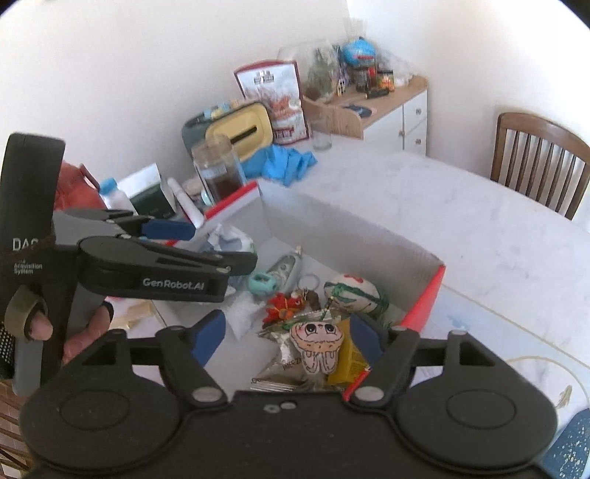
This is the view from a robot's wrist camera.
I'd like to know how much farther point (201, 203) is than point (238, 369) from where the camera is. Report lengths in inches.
10.7 inches

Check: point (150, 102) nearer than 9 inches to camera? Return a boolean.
false

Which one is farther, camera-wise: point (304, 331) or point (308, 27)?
point (308, 27)

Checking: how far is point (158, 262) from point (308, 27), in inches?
42.1 inches

